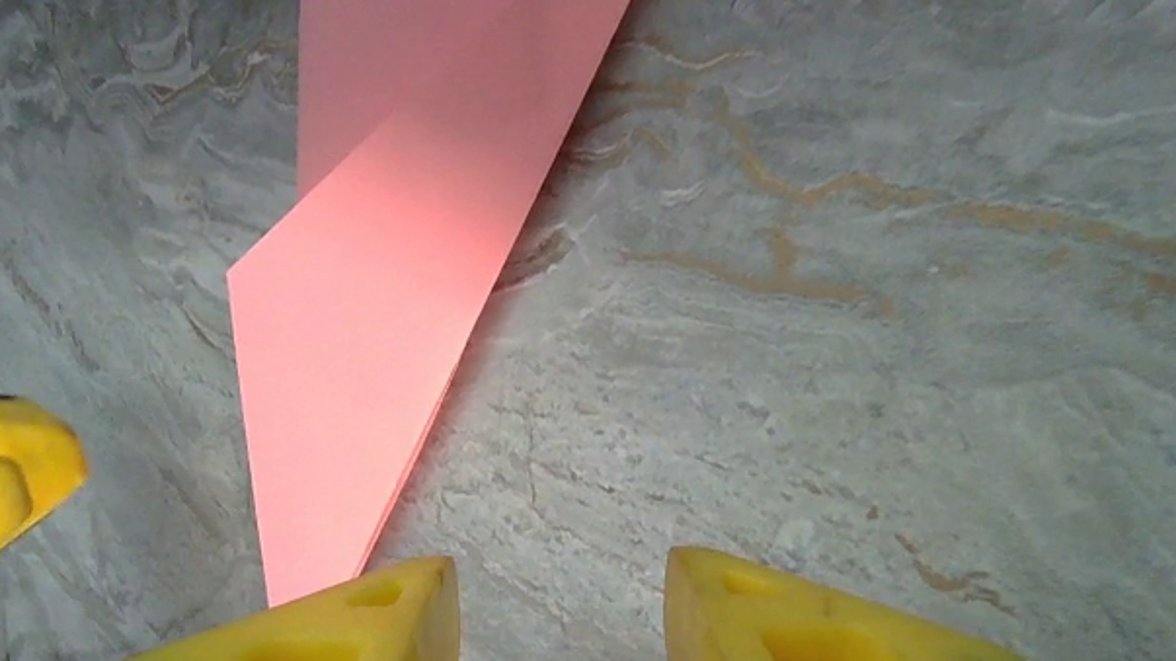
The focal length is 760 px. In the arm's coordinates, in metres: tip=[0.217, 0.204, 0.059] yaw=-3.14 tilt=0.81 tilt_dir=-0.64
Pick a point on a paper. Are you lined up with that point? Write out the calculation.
Paper: at (449, 65)
Where the gripper would land if lowered straight down: (735, 510)
Error right in the image ≈ -0.060 m
Error up in the image ≈ 0.086 m
Image right, in the arm's axes = (cos(yaw), sin(yaw)) = (cos(-3.14), sin(-3.14)) = (-1.000, -0.002)
Image up, in the arm's axes = (-sin(yaw), cos(yaw)) = (0.002, -1.000)
Move = error right × image right + error up × image up = -0.060 × (-1.000, -0.002) + 0.086 × (0.002, -1.000) = (0.060, -0.086) m
New position = tip + move = (0.217, 0.204) + (0.060, -0.086) = (0.277, 0.118) m
Distance to move = √(0.060² + (-0.086)²) = 0.105 m
Lined up (within 0.02 m)? 0.105 ≥ 0.02, so no
